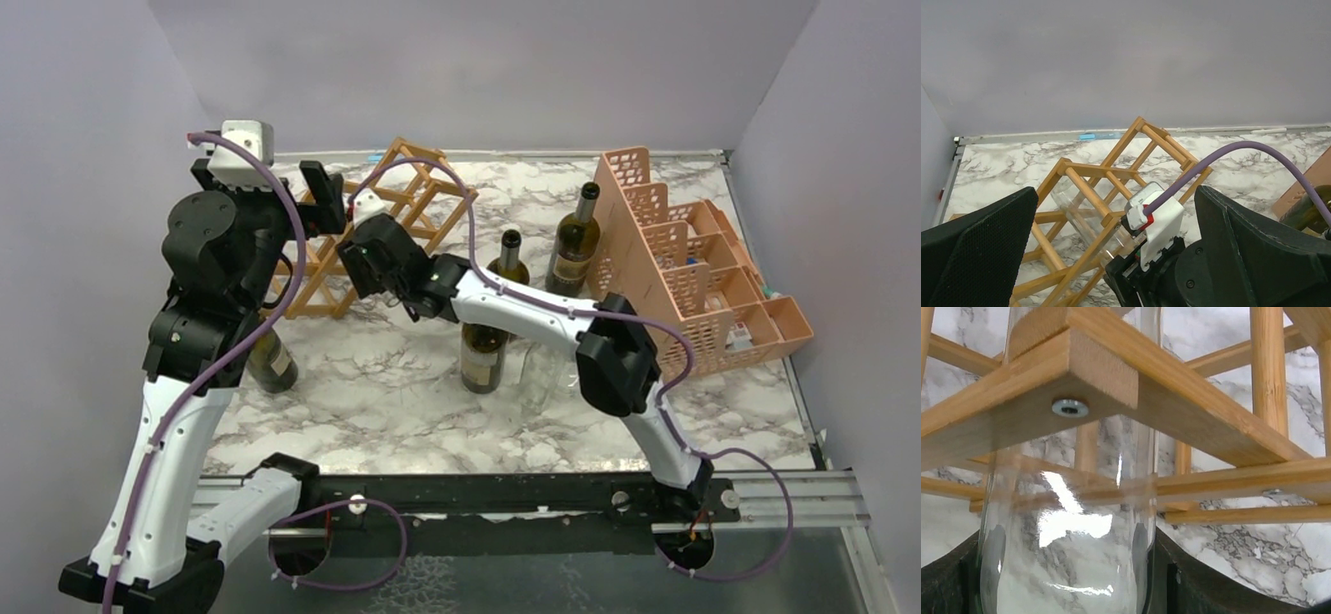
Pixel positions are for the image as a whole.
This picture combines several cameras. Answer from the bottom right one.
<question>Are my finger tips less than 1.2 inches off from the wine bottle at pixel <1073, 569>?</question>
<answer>no</answer>
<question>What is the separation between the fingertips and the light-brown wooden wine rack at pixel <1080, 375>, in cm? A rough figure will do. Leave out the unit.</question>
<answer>9</answer>
